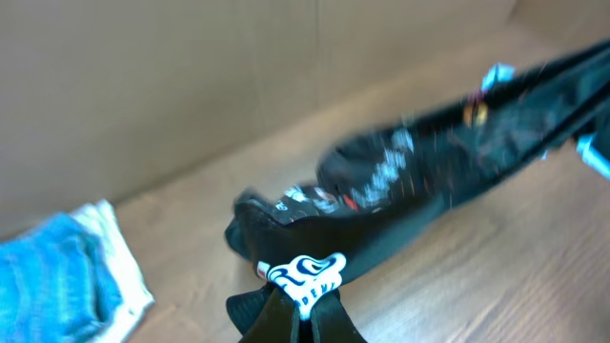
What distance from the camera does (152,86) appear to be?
1.612 feet

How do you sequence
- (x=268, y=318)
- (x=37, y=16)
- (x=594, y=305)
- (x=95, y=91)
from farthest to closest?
(x=594, y=305), (x=95, y=91), (x=37, y=16), (x=268, y=318)

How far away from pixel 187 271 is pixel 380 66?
63.4 centimetres

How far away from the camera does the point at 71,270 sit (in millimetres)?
507

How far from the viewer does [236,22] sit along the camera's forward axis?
48.0 cm

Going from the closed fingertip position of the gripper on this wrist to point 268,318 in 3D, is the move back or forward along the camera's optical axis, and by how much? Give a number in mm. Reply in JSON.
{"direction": "back", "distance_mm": 33}

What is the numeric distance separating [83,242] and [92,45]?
33.2 centimetres

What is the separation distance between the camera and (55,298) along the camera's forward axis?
48.4cm

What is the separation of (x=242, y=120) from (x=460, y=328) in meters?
0.564

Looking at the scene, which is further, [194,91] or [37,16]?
[194,91]

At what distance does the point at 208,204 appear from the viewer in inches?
25.95

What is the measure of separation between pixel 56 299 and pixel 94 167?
224 mm

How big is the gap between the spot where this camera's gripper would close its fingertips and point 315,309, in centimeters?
2.9

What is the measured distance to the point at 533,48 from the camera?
0.876m

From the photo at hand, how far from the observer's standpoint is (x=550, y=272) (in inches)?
21.97

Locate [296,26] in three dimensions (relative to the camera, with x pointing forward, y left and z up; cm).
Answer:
(54.5, 1.7, 25.9)

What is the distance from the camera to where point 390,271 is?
22.52 inches

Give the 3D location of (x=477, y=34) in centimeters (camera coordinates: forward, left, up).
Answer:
(87.9, -48.9, 39.5)

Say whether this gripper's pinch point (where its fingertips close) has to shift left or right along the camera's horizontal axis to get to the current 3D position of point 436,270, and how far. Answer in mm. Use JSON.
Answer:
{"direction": "right", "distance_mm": 241}

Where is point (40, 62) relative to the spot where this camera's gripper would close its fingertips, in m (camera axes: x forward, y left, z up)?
(0.292, 0.335, 0.173)

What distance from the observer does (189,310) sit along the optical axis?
0.550 m

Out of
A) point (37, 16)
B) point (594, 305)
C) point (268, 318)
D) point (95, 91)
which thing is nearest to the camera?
point (268, 318)

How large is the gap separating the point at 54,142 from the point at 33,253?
199 millimetres

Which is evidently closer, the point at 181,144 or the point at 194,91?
the point at 194,91

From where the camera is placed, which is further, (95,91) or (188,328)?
(188,328)

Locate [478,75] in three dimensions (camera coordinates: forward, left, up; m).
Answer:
(0.828, -0.465, 0.261)

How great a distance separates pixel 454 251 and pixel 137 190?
2.167 feet
